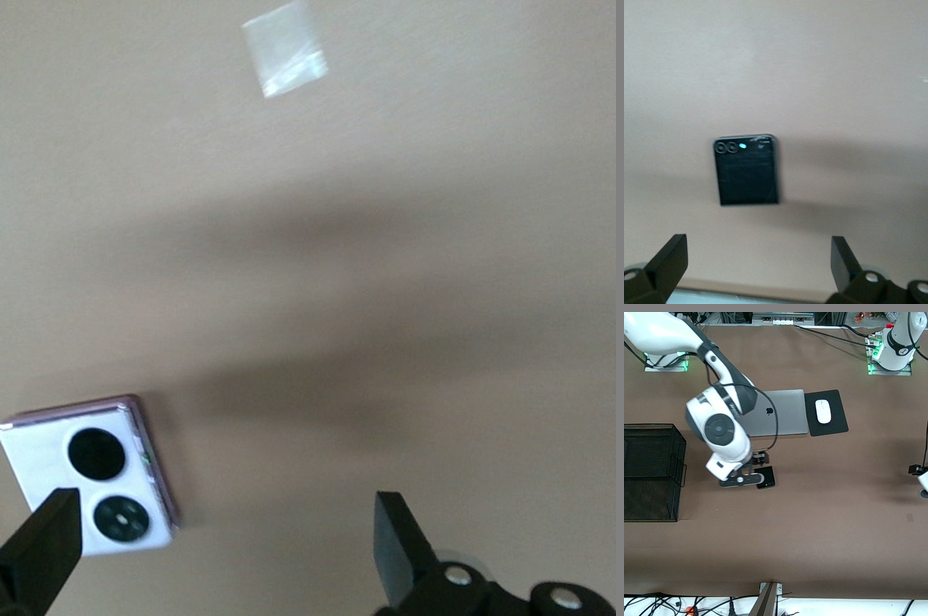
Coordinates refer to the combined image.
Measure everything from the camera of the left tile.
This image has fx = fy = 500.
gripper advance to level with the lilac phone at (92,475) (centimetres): 8.9
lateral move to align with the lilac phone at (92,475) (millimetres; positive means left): 76
